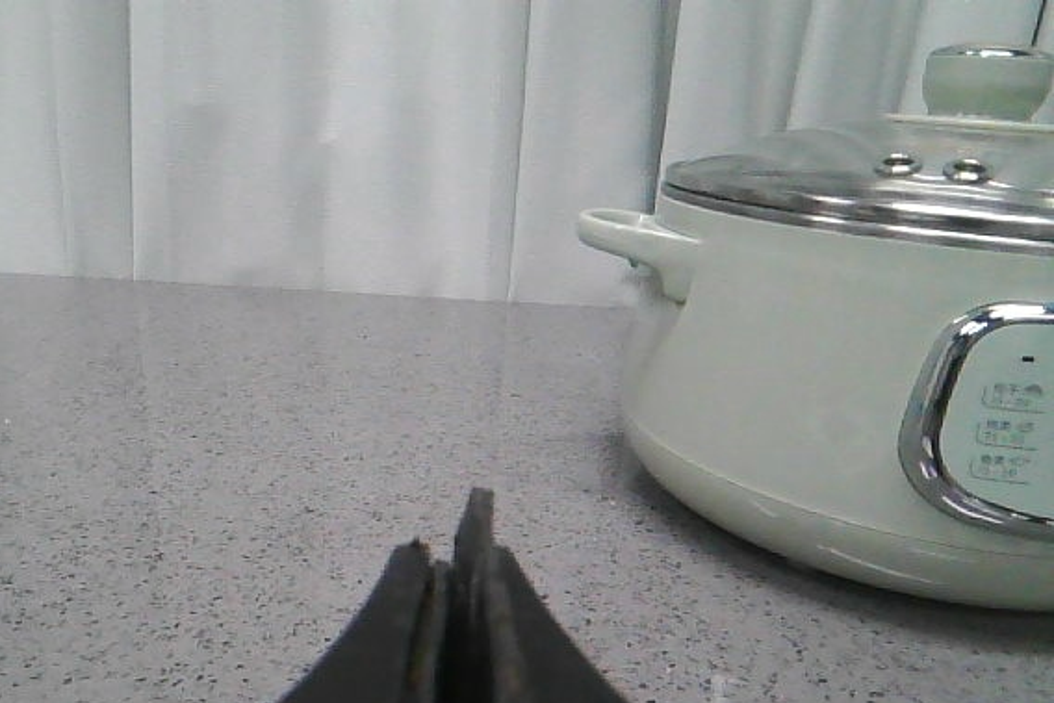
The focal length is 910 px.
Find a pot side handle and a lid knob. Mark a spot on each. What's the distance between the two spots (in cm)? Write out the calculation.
Pot side handle: pixel (635, 236), depth ≈ 34.7 cm
Lid knob: pixel (973, 78), depth ≈ 34.9 cm
Offset across the image ≈ 14.2 cm
Depth offset = 34.9 - 34.7 = 0.2 cm
Distance = √(offset across the image² + depth offset²) = √(14.2² + 0.2²) = 14.2 cm
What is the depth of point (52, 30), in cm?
69.1
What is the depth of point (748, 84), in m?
0.728
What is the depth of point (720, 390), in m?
0.335
